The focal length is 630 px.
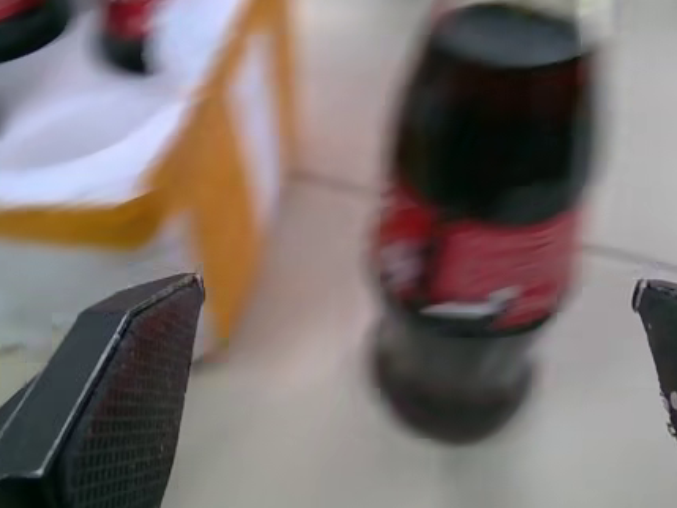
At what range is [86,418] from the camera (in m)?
0.060

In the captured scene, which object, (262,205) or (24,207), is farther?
(262,205)

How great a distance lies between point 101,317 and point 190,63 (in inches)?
5.22

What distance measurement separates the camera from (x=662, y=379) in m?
0.094

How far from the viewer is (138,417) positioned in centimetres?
7.2

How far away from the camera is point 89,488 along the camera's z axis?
60 mm

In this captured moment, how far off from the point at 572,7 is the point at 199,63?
4.28 inches

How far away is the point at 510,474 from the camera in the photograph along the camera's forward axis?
0.665 ft

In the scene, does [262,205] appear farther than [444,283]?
Yes

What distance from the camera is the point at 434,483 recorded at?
20.3 cm

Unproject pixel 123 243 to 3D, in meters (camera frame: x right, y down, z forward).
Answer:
(-0.055, -0.003, 0.159)

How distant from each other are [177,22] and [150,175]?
3.03 inches

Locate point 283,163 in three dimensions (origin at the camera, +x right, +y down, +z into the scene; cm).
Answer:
(-2.4, -4.0, 27.6)

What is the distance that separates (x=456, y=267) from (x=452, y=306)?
0.013 metres

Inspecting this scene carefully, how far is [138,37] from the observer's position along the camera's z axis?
22.2 centimetres

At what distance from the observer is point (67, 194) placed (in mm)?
148

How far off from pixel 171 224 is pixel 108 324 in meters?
0.096

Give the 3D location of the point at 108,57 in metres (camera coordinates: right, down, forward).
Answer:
(-0.088, -0.075, 0.235)

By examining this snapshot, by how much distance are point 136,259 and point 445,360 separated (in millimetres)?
92

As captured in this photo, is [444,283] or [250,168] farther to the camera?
[250,168]

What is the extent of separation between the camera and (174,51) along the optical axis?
0.196 meters
